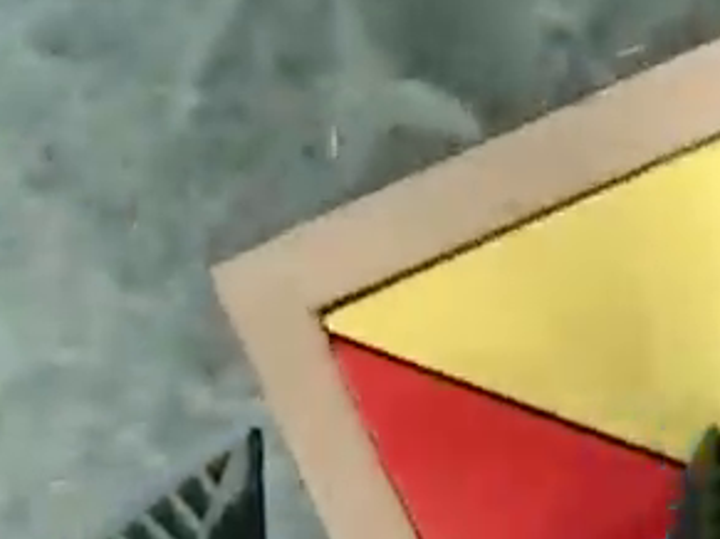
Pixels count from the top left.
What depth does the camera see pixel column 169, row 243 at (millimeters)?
144
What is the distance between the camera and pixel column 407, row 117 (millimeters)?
138
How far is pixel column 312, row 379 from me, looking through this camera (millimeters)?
136
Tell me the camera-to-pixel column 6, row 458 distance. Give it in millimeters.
150
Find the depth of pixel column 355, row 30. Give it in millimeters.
138
